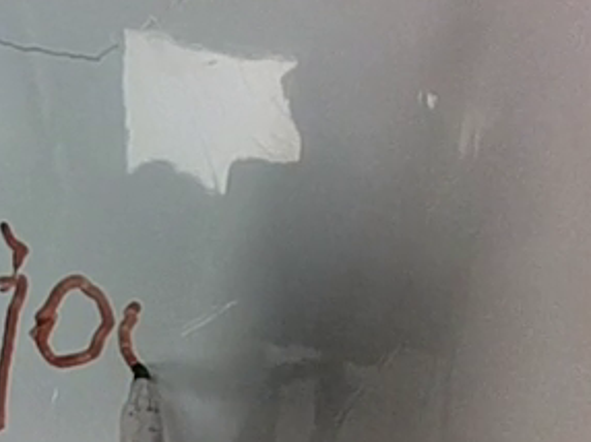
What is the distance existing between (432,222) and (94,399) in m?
0.080

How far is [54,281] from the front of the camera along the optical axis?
0.461ft

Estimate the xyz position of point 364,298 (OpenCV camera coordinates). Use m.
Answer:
(0.013, 0.015, 0.137)

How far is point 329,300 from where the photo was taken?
137mm

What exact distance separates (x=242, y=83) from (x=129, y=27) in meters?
0.024

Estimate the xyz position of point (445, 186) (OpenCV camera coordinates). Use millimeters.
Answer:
(28, -6, 130)

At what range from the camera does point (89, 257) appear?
0.139m

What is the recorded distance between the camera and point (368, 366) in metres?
0.140

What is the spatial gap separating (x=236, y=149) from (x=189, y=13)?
26 mm

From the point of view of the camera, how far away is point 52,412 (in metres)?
0.149

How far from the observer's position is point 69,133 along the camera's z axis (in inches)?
5.19

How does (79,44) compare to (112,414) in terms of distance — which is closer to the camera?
(79,44)

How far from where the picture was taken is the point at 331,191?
0.431ft

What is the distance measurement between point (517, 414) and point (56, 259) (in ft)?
0.330

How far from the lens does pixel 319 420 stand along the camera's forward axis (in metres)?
0.144

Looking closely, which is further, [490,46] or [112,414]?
[112,414]

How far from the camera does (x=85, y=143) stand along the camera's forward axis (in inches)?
5.20

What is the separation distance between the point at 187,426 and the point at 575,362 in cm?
8.2

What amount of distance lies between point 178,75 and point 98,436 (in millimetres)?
81

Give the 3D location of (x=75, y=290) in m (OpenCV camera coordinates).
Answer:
(-0.045, 0.014, 0.141)
